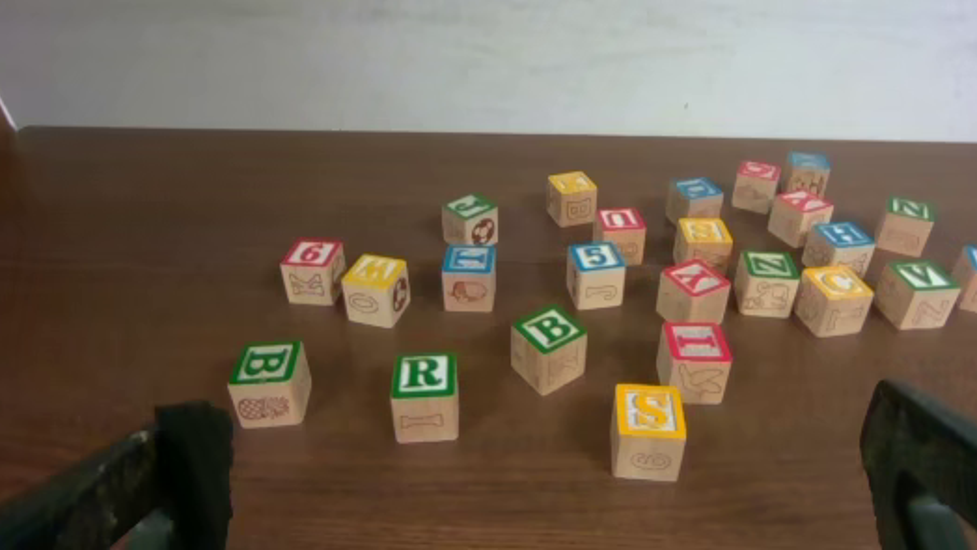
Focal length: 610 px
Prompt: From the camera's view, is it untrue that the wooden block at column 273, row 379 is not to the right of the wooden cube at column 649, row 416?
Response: no

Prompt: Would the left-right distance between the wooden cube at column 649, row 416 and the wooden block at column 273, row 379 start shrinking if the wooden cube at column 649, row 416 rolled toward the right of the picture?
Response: no

